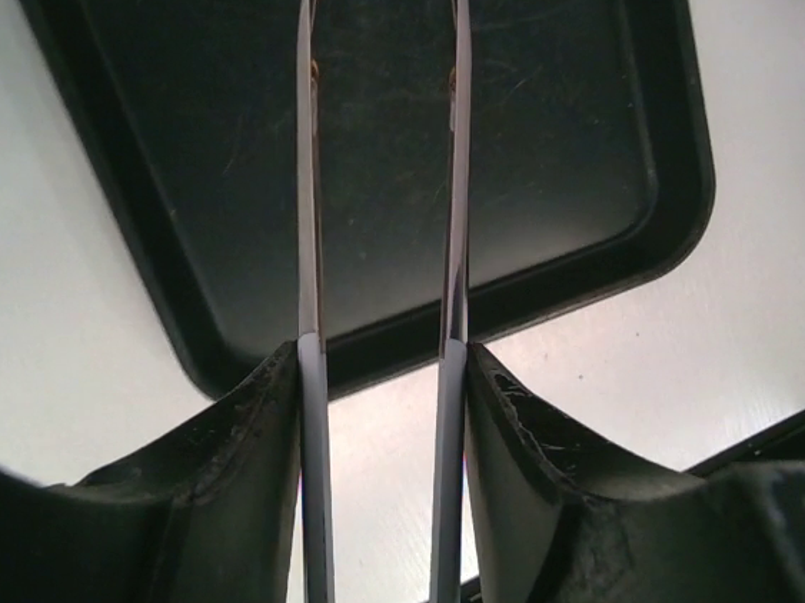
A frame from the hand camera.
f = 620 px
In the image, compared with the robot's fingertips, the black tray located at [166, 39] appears higher.
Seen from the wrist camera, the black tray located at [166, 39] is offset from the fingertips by 8.5 centimeters left.
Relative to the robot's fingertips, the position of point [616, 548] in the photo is lower.
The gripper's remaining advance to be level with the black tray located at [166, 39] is 14.2 centimeters.
